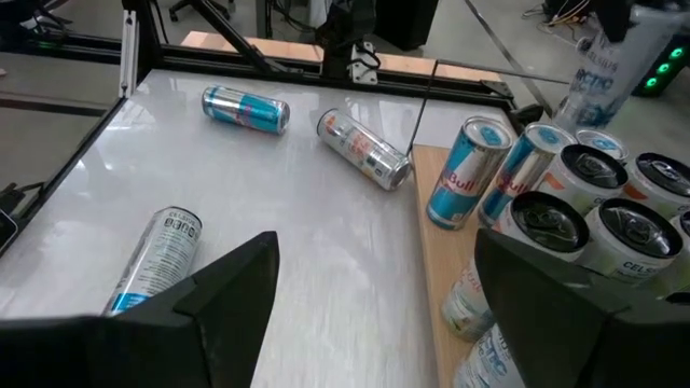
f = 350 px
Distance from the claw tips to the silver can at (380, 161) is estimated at 39.5 centimeters.
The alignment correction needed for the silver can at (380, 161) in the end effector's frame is 4.1 centimeters to the right and 7.7 centimeters down.
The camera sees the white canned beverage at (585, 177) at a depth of 28.3 centimeters.
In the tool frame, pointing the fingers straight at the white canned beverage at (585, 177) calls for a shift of 18.8 centimeters to the right and 3.2 centimeters down.
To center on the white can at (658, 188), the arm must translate right.
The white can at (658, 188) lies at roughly 28.4 centimeters from the camera.
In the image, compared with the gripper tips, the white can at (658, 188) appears higher.
